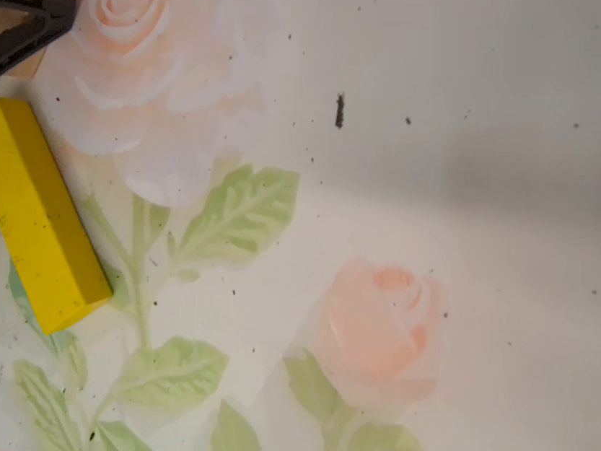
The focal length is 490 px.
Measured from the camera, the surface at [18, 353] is 0.246 m away.
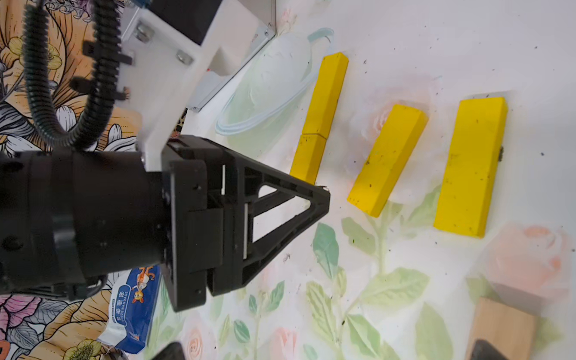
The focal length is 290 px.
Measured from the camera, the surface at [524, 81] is 0.184 m away.
